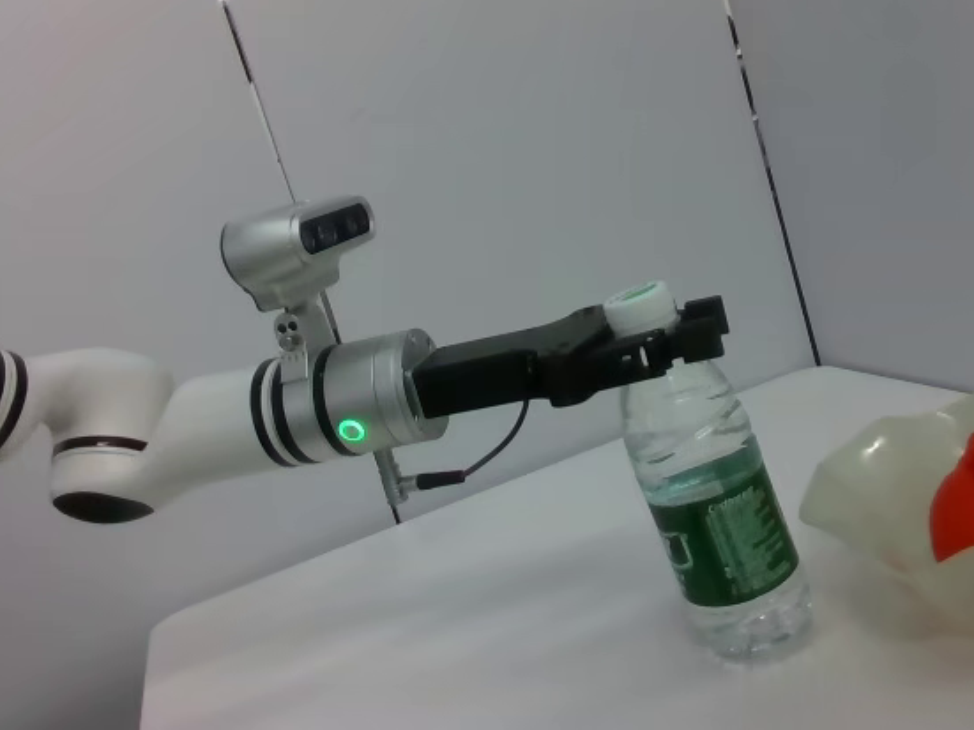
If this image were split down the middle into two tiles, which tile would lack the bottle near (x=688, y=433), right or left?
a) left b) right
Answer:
a
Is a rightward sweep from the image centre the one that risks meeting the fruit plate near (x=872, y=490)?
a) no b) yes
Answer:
b
